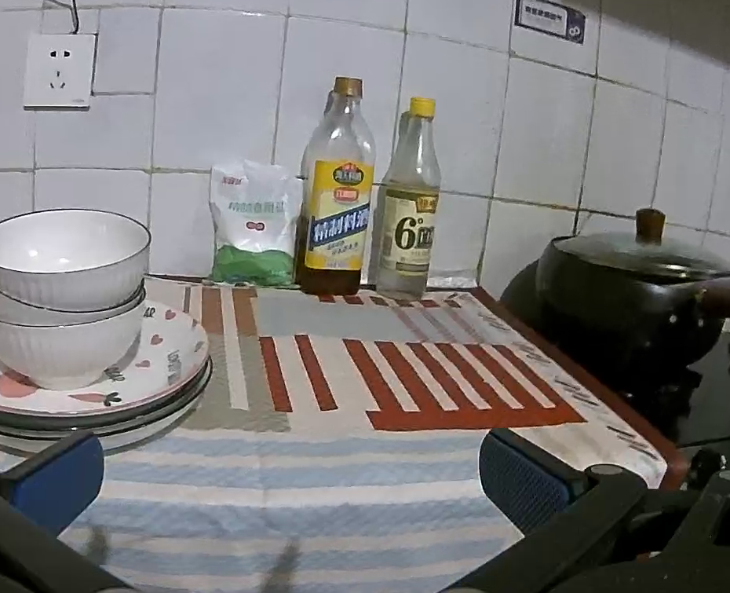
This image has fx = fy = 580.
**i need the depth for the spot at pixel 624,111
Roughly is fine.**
approximately 82 centimeters

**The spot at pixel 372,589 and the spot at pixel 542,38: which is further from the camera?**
the spot at pixel 542,38

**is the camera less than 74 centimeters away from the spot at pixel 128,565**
yep

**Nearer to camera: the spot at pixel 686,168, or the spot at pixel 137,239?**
the spot at pixel 137,239

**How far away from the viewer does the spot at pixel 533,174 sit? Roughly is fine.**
approximately 81 centimeters

